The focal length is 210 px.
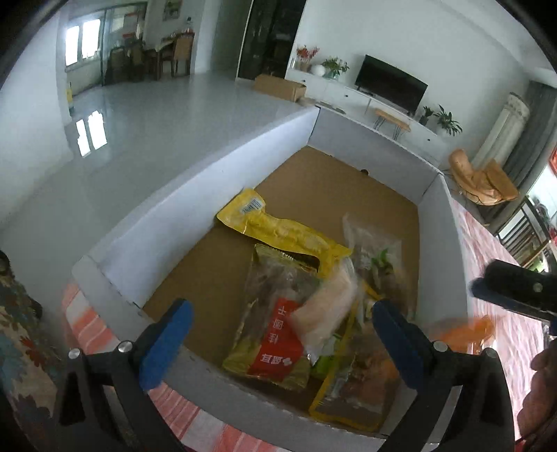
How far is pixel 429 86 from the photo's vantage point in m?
1.595

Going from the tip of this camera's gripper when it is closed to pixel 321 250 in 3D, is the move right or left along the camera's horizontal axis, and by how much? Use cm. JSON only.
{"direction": "right", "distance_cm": 4.1}

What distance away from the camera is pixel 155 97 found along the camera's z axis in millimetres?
1883

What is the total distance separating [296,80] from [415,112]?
157.5 centimetres

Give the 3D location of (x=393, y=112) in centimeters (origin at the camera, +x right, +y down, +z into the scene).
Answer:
(131.8, -150.1, 194.3)

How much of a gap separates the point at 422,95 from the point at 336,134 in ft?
8.465

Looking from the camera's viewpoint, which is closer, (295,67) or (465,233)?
(465,233)

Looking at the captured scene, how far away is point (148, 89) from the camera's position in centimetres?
202.3

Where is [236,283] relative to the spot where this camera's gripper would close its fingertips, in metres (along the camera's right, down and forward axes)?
(-0.042, 0.006, 0.064)

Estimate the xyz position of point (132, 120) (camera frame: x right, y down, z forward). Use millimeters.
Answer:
(-1456, -1167, 1468)

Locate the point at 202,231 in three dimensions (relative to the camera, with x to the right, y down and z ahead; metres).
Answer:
(-0.083, -0.008, 0.214)

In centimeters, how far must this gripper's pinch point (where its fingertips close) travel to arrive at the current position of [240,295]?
7.0

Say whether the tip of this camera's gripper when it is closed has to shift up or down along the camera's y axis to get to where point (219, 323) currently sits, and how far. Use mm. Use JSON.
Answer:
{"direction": "down", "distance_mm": 36}

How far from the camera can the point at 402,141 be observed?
2.098 m

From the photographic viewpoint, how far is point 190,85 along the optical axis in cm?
223.6

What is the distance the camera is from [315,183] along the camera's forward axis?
322 millimetres

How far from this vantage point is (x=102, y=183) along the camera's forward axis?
965mm

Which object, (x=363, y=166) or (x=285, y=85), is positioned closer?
(x=363, y=166)

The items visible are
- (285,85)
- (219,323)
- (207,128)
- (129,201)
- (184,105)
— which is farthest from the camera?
(285,85)

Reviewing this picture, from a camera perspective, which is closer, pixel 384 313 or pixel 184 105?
pixel 384 313

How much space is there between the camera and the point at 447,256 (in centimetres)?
20.5

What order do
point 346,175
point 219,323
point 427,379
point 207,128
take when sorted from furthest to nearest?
point 207,128, point 346,175, point 219,323, point 427,379

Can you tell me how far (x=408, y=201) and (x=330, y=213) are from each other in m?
0.209

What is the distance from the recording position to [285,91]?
2.068 m

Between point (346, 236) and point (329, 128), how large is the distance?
233mm

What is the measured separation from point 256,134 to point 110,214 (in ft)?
3.553

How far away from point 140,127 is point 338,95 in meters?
2.213
